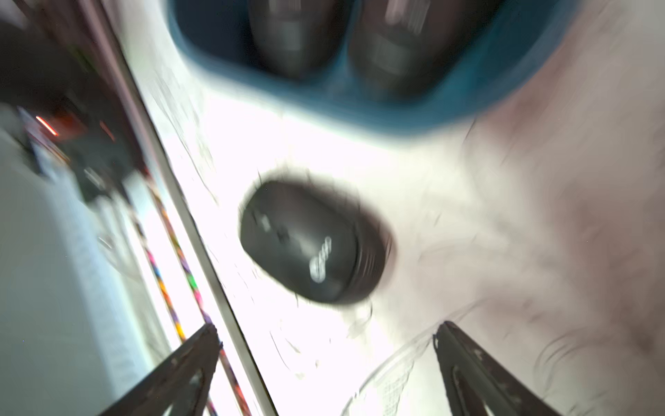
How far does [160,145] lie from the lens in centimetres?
19.9

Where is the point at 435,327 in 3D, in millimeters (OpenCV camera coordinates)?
(65, 68, 139)

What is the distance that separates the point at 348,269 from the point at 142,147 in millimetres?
199

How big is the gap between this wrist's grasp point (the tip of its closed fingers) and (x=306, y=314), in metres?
0.071

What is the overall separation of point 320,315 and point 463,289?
0.090m

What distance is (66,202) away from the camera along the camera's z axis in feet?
0.728

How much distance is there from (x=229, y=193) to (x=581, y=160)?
0.213 meters

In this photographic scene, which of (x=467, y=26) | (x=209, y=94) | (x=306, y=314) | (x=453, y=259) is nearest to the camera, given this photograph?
(x=467, y=26)

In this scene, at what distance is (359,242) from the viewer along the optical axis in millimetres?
124

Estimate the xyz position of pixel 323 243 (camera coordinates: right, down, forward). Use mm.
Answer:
(-2, 19, 126)

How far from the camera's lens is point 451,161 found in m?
0.135

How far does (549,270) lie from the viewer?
12.4cm

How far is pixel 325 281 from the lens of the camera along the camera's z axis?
0.411ft

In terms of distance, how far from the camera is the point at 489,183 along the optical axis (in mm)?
130

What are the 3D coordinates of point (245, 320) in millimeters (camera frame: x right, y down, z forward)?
(-61, 81, 175)

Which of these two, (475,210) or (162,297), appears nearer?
(475,210)

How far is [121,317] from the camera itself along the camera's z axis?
0.205 m

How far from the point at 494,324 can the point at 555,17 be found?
5.24 inches

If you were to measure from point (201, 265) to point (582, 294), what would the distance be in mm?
241

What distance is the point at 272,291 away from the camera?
16.8 cm

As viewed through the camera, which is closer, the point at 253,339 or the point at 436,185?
the point at 436,185

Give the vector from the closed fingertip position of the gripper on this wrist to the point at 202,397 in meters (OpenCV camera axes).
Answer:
(-0.046, 0.015, -0.010)

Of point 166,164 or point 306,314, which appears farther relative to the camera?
point 166,164

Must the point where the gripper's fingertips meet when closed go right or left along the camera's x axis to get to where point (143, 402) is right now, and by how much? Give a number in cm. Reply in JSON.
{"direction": "left", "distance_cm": 4.8}

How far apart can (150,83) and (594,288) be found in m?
0.327

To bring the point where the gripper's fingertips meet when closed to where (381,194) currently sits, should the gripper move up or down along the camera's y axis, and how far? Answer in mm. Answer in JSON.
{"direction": "up", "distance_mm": 57}

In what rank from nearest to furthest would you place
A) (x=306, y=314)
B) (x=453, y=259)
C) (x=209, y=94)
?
(x=453, y=259) < (x=306, y=314) < (x=209, y=94)
